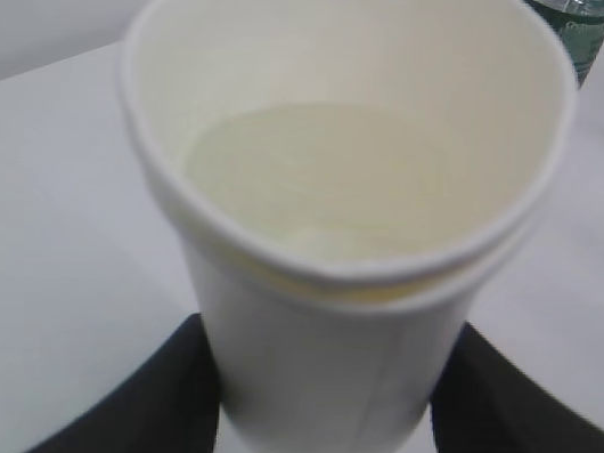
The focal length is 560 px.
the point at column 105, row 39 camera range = 42.3 centimeters
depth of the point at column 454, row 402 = 10.2 centimeters
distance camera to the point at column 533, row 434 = 7.5 centimeters
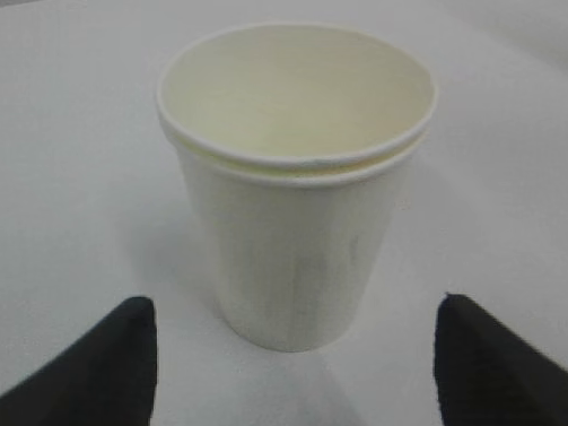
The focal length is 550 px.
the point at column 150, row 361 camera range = 11.6 centimeters
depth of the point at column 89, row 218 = 23.4 centimeters
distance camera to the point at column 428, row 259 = 22.0 centimeters
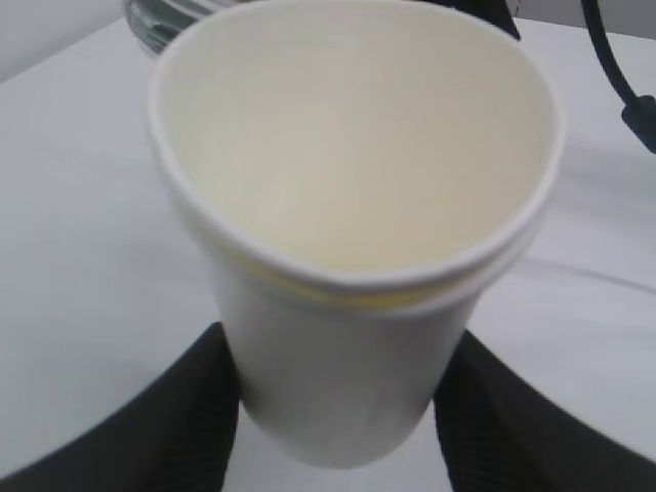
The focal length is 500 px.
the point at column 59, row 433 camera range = 22.4 centimeters
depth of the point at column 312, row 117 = 11.0 centimeters
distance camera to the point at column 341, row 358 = 7.7 centimeters
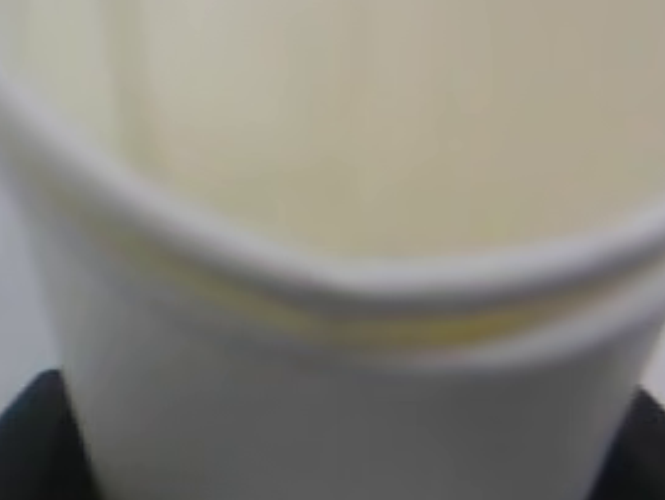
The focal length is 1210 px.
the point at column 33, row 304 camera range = 24.9 centimeters
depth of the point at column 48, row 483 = 9.9 centimeters
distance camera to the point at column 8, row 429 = 10.5 centimeters
